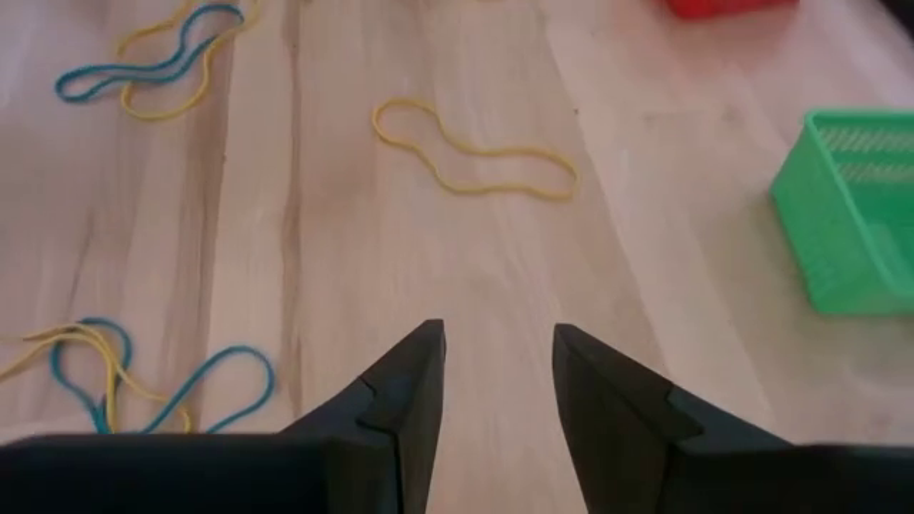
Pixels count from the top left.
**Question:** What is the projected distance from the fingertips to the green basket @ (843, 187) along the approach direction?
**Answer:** 13.3 centimeters

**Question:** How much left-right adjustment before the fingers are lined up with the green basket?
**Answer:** 18.2 centimeters right

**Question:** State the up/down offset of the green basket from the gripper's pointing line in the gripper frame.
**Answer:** 0.8 centimeters up

